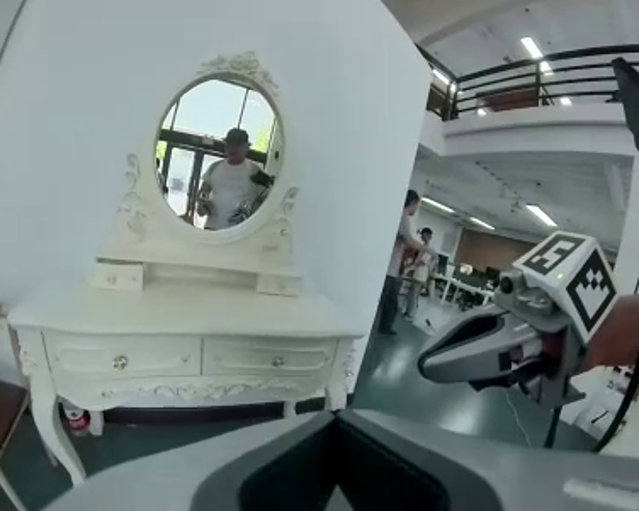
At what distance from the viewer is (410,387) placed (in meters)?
1.848

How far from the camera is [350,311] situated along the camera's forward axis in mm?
1337

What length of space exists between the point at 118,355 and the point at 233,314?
33.4 centimetres

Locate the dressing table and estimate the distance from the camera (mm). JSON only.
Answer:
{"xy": [191, 314], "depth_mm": 656}

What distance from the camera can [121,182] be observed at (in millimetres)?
795

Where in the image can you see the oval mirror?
(220, 150)

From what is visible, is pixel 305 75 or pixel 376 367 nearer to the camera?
pixel 305 75

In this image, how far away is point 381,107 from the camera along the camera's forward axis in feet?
3.819

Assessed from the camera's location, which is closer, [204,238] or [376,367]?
[204,238]

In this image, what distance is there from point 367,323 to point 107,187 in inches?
54.33

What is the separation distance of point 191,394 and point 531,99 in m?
4.319

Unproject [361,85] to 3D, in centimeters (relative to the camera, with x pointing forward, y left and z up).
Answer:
(109.2, -18.6, 78.9)

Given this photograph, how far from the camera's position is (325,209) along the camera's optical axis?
114.4 cm

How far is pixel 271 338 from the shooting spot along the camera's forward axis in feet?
2.330

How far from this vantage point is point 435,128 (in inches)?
137.42

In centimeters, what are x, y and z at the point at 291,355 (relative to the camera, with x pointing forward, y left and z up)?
(74.8, 8.8, -30.9)

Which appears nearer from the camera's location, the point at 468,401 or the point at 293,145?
the point at 293,145

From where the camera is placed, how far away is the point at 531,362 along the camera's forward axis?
18.8cm

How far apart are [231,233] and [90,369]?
65.4 centimetres
